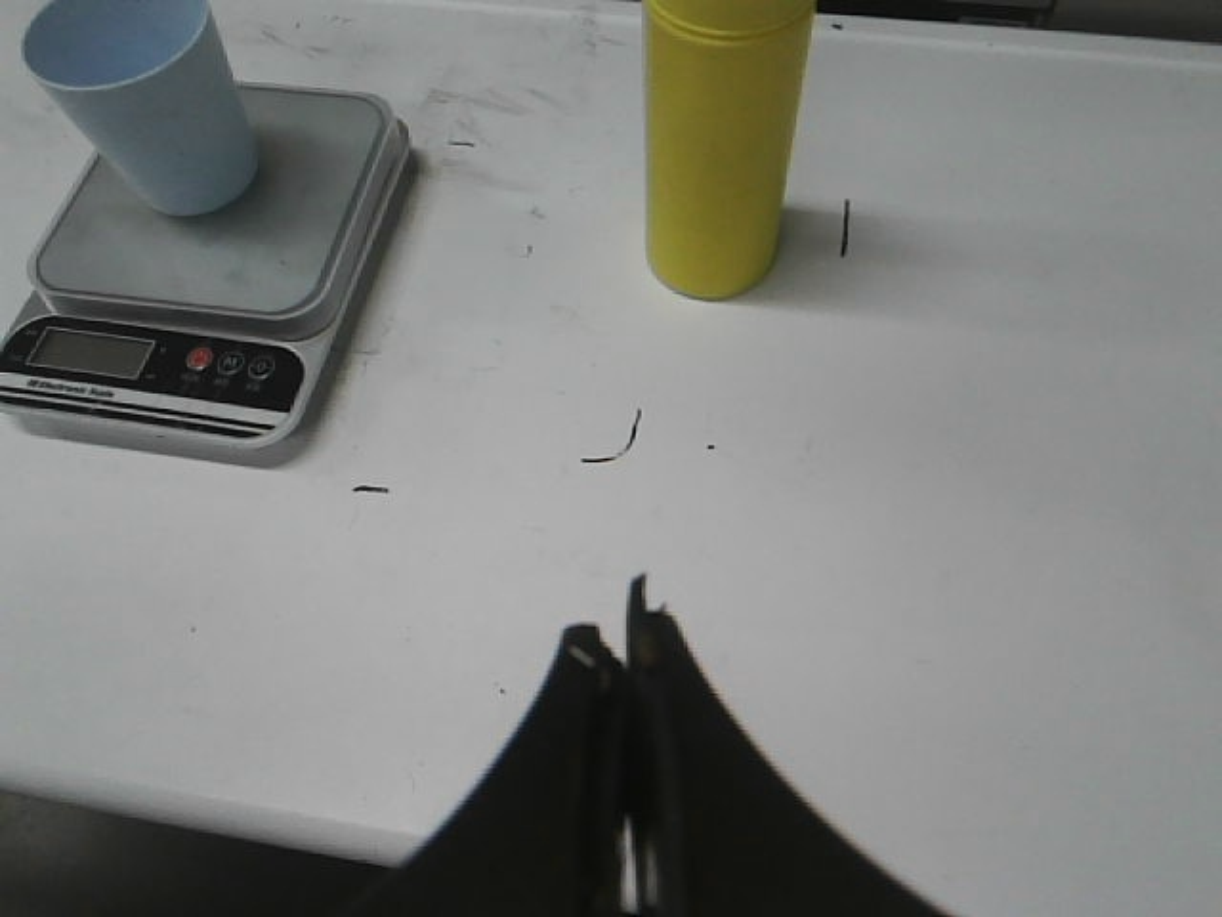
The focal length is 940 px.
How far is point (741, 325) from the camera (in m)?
0.452
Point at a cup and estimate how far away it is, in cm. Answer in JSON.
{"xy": [180, 161], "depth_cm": 40.9}
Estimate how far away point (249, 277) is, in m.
0.428
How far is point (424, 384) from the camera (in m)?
0.440
